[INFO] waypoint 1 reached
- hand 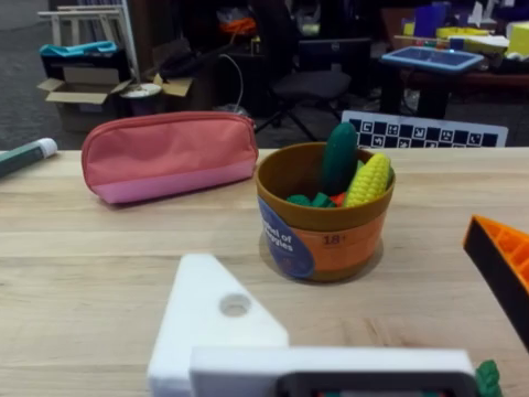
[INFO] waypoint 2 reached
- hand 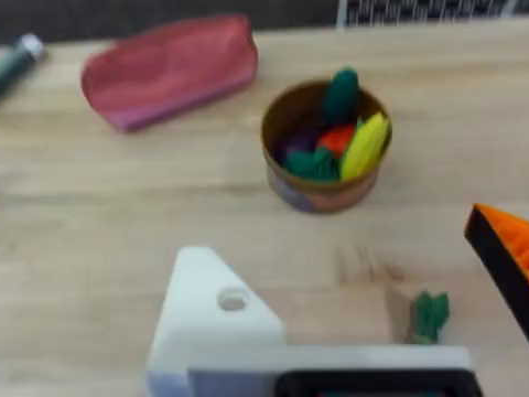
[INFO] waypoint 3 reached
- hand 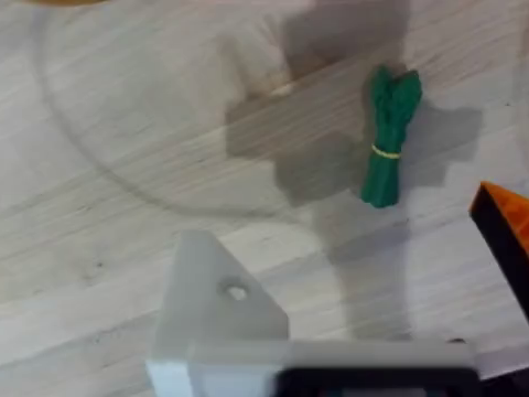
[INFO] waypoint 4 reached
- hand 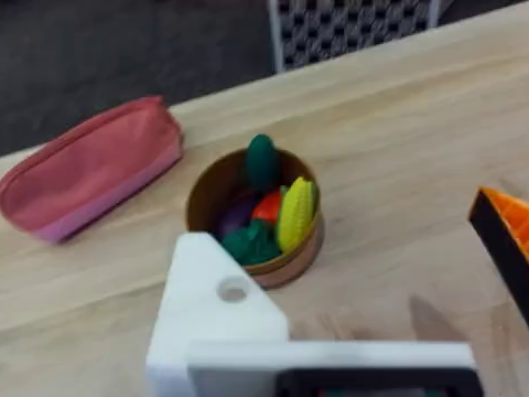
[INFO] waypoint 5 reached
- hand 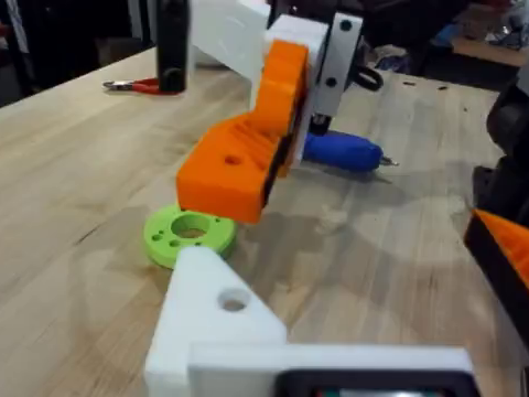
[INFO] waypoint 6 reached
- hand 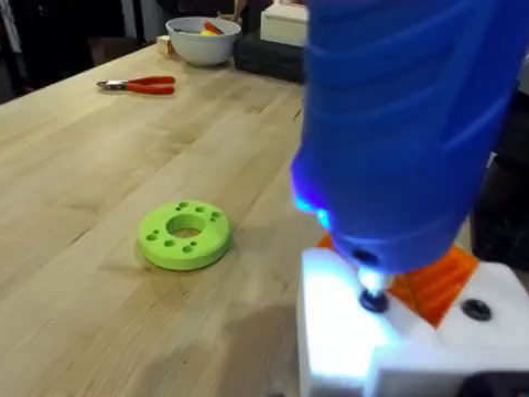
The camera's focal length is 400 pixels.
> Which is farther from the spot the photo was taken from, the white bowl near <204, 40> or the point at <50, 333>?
the white bowl near <204, 40>
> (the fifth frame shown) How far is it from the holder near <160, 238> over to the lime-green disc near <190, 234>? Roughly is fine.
35 mm
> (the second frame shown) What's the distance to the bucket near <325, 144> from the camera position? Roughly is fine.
449 mm
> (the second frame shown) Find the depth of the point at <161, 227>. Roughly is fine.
493 mm
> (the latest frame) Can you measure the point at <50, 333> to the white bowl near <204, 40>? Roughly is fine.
628 mm
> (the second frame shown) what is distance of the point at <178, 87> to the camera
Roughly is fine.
546 mm
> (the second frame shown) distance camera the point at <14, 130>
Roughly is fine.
578 mm
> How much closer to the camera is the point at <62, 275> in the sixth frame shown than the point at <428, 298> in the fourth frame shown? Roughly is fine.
70 mm
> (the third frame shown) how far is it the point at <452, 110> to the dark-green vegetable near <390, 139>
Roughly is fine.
56 mm
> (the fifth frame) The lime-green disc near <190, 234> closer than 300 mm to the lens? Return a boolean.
false
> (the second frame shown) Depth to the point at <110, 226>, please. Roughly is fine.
499 mm
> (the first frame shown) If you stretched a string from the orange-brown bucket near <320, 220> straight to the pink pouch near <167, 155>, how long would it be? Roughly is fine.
278 mm
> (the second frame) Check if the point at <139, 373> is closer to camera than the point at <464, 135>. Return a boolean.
true
